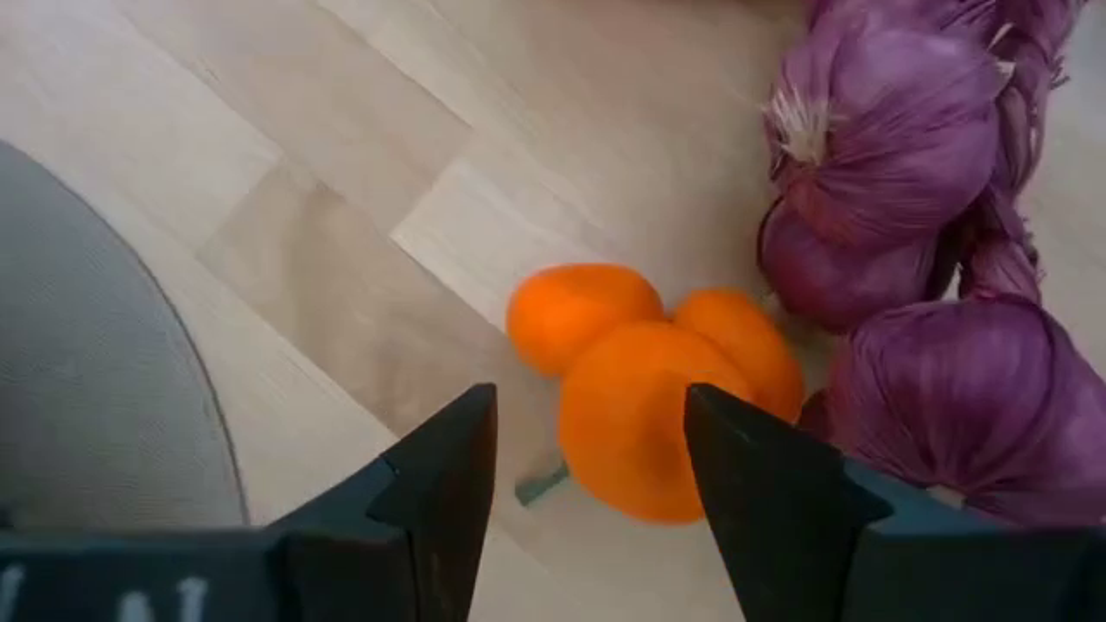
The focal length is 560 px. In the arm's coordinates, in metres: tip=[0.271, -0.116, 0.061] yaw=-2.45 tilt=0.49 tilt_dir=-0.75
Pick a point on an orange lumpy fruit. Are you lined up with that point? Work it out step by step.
Orange lumpy fruit: at (654, 389)
Where the gripper would land: (604, 400)
Error right in the picture ≈ 0.010 m
Error up in the picture ≈ 0.002 m
Picture right, in the arm's axes = (cos(yaw), sin(yaw)) = (cos(-2.45), sin(-2.45)) = (-0.770, -0.638)
Picture up, in the arm's axes = (-sin(yaw), cos(yaw)) = (0.638, -0.770)
Move = error right × picture right + error up × picture up = 0.010 × (-0.770, -0.638) + 0.002 × (0.638, -0.770) = (-0.006, -0.008) m
New position = tip + move = (0.271, -0.116) + (-0.006, -0.008) = (0.265, -0.124) m
Distance to move = √((-0.006)² + (-0.008)²) = 0.010 m
Lined up (within 0.02 m)? 0.010 < 0.02, so yes
